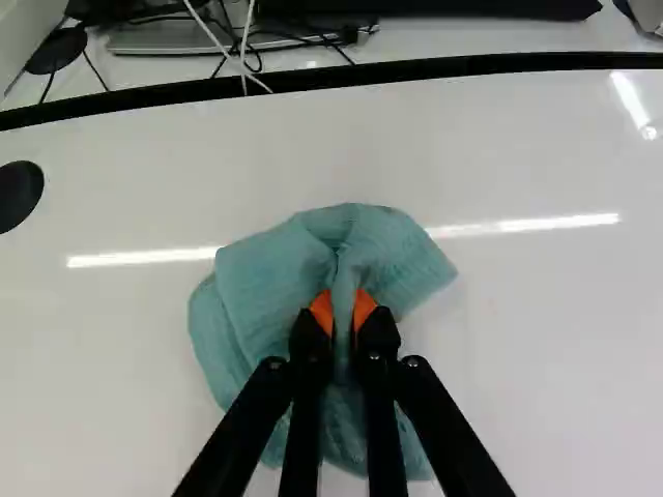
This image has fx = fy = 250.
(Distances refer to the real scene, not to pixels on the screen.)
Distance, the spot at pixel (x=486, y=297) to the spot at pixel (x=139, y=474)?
30.6 centimeters
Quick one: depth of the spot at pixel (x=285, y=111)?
27.3 centimeters
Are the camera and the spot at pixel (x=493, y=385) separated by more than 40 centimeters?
nope
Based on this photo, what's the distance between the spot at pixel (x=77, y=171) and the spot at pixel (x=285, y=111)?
22.6 centimeters
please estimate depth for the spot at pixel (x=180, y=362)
19.9 centimeters
